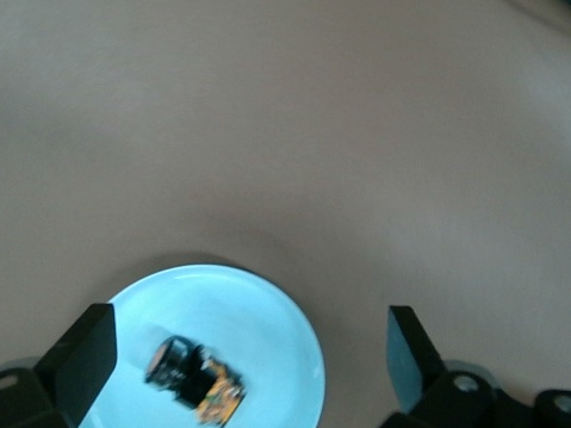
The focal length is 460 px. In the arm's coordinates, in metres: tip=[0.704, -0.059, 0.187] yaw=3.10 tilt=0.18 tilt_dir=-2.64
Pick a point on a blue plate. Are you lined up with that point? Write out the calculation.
Blue plate: pixel (224, 308)
Where the gripper would land: (227, 238)
Error right in the image ≈ -0.004 m
Error up in the image ≈ -0.052 m
Image right, in the arm's axes = (cos(yaw), sin(yaw)) = (cos(3.10), sin(3.10)) = (-0.999, 0.042)
Image up, in the arm's axes = (-sin(yaw), cos(yaw)) = (-0.042, -0.999)
Move = error right * image right + error up * image up = -0.004 * (-0.999, 0.042) + (-0.052) * (-0.042, -0.999) = (0.006, 0.052) m
Goal = tip + move = (0.704, -0.059) + (0.006, 0.052) = (0.710, -0.007) m
Length of the move = sqrt(0.006^2 + 0.052^2) = 0.052 m
Lined up (within 0.02 m)? 0.052 >= 0.02, so no
